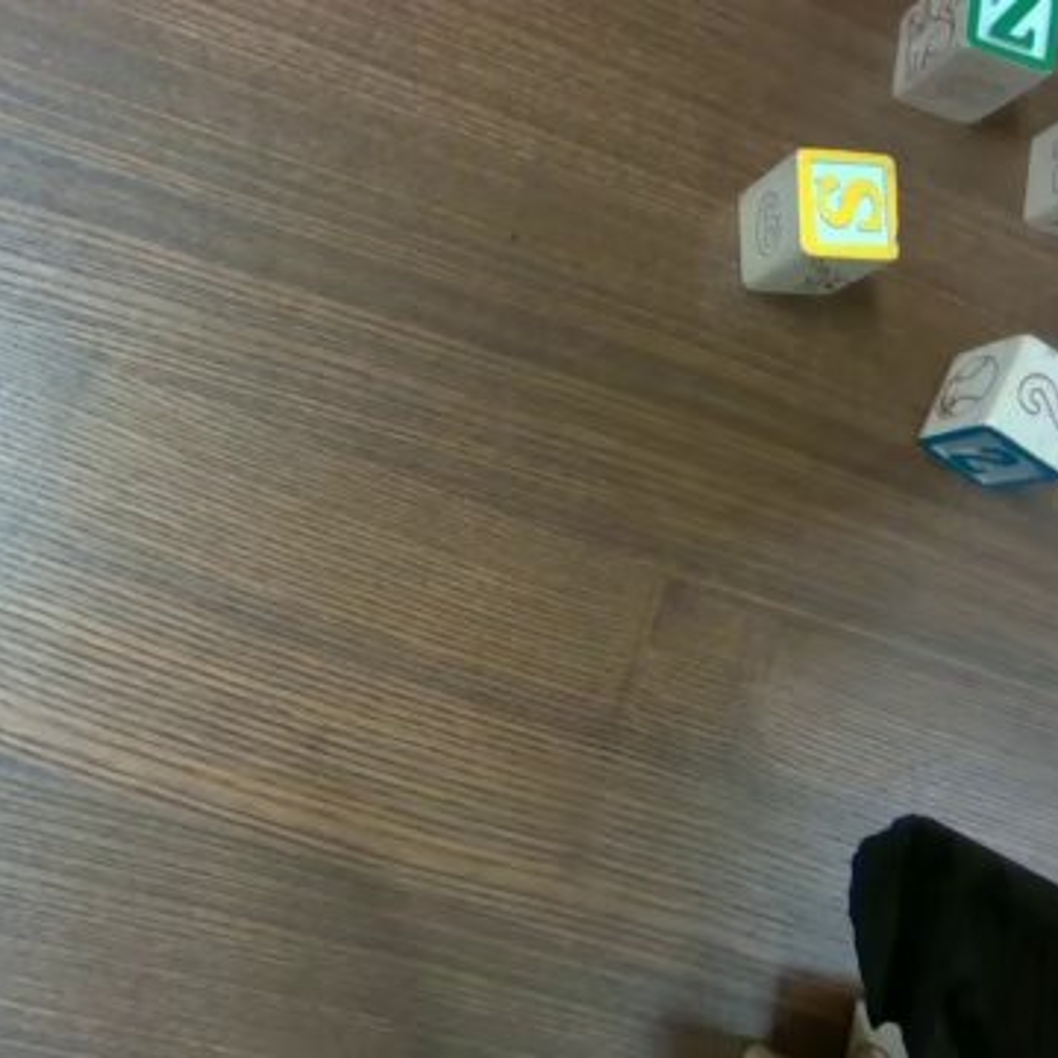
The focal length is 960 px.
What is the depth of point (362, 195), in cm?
26.1
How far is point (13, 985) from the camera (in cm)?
22.6
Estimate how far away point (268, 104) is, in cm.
25.9
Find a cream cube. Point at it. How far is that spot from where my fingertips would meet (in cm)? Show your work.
Where the fingertips would meet: pixel (411, 869), depth ≈ 9.5 cm
Cream cube: pixel (1021, 398), depth ≈ 26.0 cm
Forward = object depth - fingertip depth = 26.0 - 9.5 = 16.5 cm
Right of the fingertips ≈ 16.6 cm
Down from the fingertips ≈ -7.0 cm
Total distance = √(forward² + right² + down²) = √(16.5² + 16.6² + (-7.0)²) = 24.4 cm
